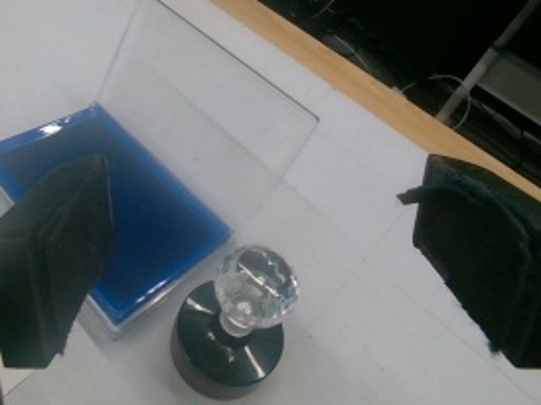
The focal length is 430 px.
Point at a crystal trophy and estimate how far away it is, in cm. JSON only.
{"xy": [226, 340], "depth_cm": 19.5}
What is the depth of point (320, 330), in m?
0.240
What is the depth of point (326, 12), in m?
1.974
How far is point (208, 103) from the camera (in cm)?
25.9
